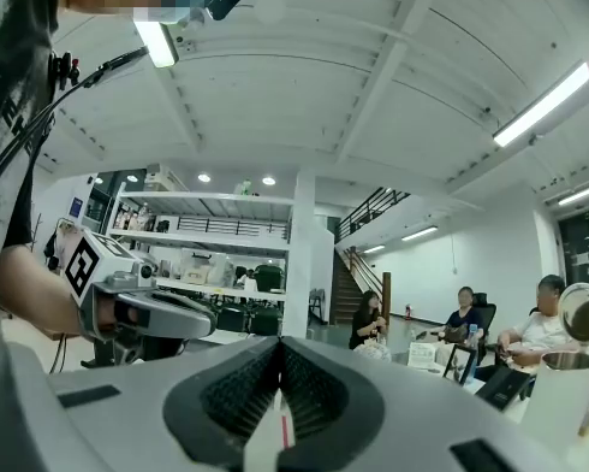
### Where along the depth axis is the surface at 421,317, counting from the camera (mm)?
About 3992 mm

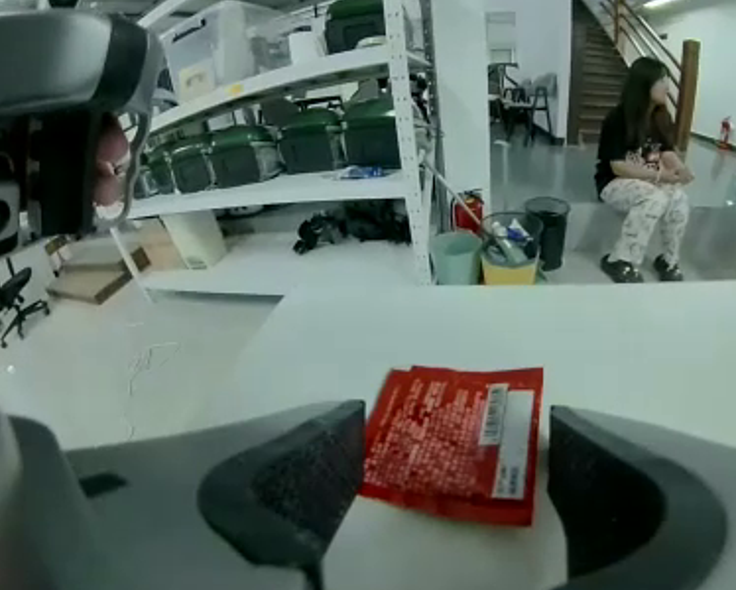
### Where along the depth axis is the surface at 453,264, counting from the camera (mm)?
About 1222 mm

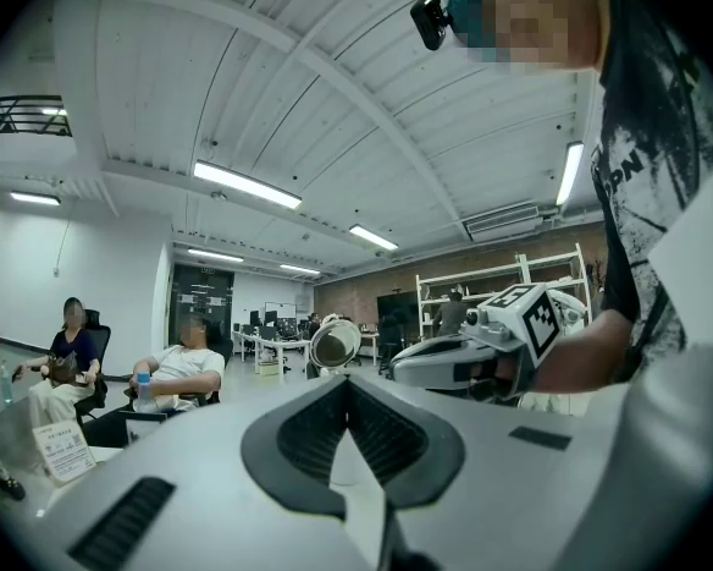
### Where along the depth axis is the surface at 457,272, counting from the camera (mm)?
About 3827 mm

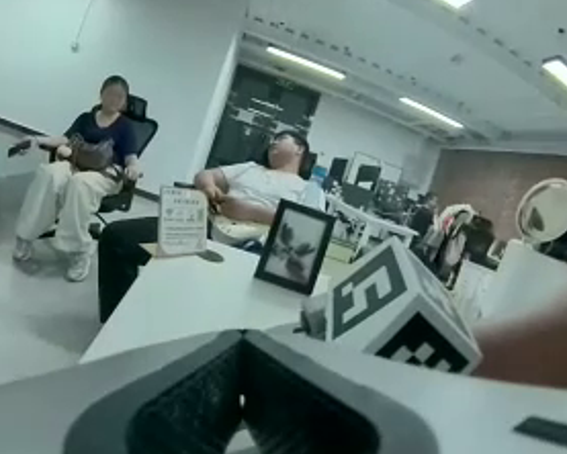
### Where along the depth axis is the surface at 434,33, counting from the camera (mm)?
About 2834 mm

